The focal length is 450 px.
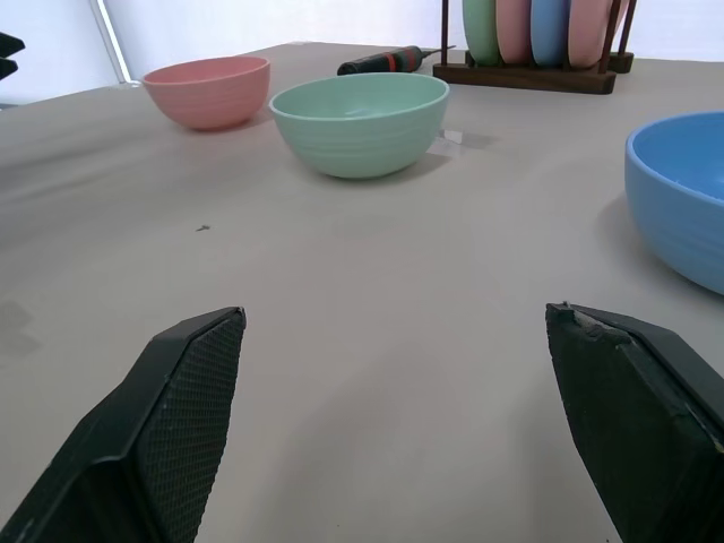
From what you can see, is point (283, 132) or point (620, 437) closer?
point (620, 437)

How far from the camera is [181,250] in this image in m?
0.266

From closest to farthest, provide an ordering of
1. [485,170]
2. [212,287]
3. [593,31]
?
[212,287] < [485,170] < [593,31]

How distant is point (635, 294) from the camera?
198mm

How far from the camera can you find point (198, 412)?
7.4 cm

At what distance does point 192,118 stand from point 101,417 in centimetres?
42.9

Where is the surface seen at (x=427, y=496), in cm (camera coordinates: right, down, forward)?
(2.1, 6.6, 13.0)

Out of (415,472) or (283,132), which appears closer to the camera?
(415,472)

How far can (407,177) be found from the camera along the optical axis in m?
0.321

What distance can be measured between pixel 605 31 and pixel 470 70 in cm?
14.3

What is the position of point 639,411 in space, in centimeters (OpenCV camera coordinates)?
(4.2, 2.1, 6.6)

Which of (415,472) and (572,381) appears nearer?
(572,381)

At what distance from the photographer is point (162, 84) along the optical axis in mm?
410

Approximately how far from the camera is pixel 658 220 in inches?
7.18

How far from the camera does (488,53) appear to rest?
0.509m

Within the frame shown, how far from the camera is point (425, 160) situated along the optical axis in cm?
34.5

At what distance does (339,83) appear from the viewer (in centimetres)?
36.5

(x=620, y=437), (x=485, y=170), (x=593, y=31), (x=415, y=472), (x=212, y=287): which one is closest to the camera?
(x=620, y=437)

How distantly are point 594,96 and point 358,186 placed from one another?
0.306 metres

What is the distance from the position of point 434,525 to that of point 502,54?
0.511 metres

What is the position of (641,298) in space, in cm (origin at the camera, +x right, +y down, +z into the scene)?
(12.6, 1.2, 19.5)

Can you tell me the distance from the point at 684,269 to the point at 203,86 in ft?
1.286

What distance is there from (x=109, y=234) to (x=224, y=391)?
0.251 metres
